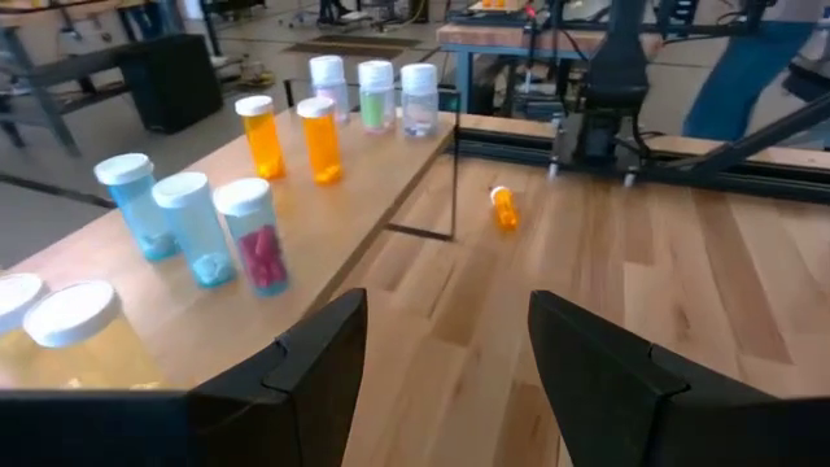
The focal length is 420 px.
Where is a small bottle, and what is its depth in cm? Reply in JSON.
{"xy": [183, 190], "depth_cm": 21.5}
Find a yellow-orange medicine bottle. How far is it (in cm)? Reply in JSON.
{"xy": [254, 108], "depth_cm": 31.5}
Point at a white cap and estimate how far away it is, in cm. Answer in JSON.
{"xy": [73, 313], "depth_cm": 14.6}
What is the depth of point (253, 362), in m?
0.066
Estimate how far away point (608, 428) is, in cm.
7.2
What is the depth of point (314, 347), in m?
0.072
